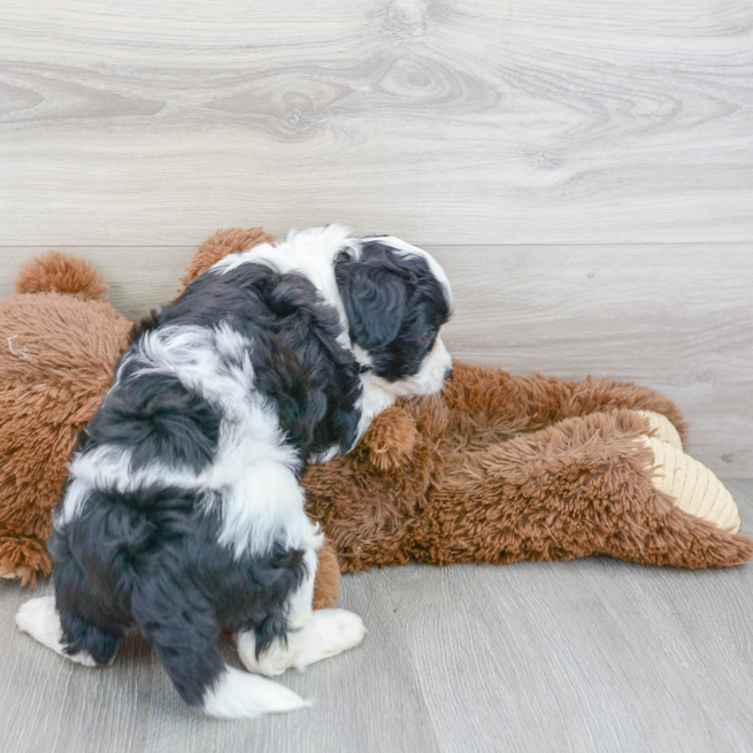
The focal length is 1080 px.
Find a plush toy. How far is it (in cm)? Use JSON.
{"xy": [361, 498], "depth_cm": 82.1}
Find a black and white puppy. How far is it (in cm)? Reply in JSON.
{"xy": [237, 460], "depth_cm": 66.5}
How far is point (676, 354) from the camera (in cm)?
94.1
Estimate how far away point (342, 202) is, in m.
0.89
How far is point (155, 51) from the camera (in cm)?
85.8
